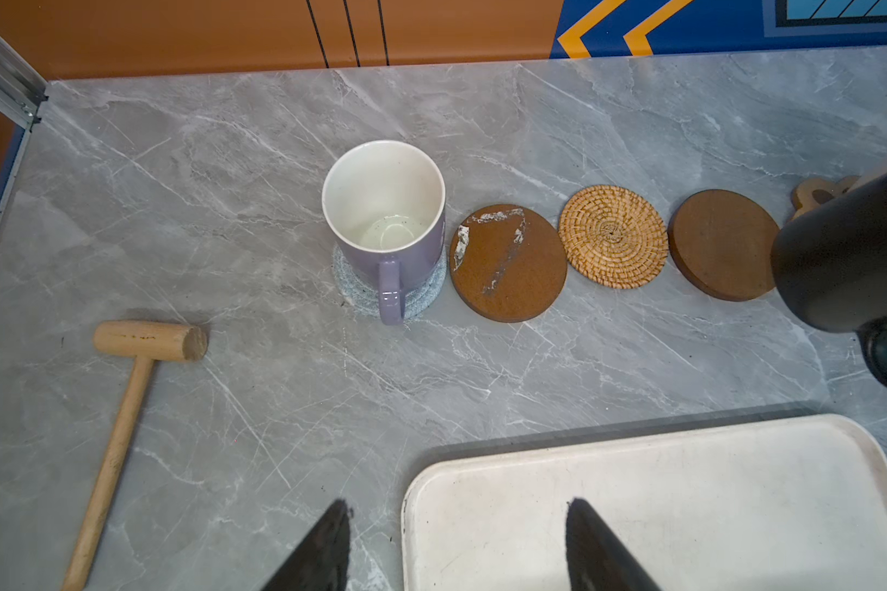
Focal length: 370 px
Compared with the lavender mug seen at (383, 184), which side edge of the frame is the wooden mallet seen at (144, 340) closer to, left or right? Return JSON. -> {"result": "left"}
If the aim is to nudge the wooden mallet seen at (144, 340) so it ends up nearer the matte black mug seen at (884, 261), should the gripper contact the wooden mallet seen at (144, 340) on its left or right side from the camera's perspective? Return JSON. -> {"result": "left"}
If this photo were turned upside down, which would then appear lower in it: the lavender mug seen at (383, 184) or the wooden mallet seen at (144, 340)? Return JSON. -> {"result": "the lavender mug"}
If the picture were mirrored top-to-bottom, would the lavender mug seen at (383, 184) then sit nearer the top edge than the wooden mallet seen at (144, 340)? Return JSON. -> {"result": "no"}
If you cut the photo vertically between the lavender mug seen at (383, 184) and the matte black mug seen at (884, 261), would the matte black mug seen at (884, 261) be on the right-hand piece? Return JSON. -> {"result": "yes"}
